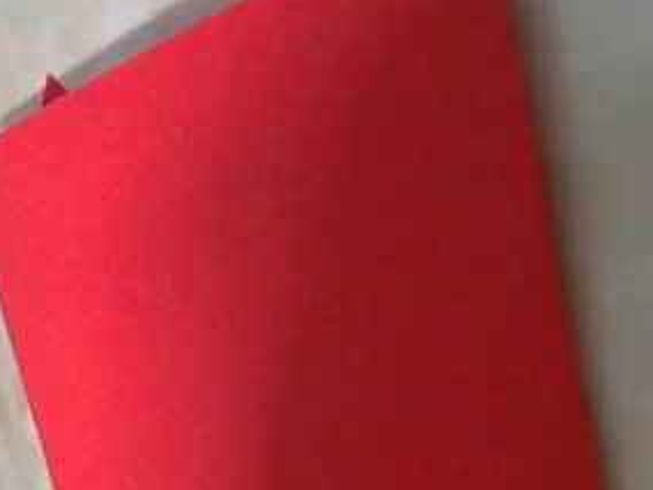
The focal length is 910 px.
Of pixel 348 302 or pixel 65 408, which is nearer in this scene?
pixel 348 302

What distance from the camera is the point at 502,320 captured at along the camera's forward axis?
0.241 ft

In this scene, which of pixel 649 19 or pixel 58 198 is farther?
pixel 58 198

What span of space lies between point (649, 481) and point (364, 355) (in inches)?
1.04

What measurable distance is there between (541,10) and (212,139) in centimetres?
3.6

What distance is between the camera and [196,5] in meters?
0.098

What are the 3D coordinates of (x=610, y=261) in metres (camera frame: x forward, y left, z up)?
(0.068, -0.020, -0.001)

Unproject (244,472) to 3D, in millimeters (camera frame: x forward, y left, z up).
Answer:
(98, 9, -25)

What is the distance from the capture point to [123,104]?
0.103 metres

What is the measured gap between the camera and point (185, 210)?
0.322 feet

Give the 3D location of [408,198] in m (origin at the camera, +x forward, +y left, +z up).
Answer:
(0.078, -0.007, 0.004)

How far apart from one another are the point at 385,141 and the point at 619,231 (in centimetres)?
2.1

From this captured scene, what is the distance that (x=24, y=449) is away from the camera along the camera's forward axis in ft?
0.500

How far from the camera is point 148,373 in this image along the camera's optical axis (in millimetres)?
108

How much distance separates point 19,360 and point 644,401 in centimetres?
9.6

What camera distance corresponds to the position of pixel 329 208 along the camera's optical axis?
0.273 feet

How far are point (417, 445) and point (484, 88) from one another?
0.102ft

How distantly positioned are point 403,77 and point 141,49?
0.042m

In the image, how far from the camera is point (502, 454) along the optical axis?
75 mm

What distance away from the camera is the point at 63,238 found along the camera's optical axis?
117mm
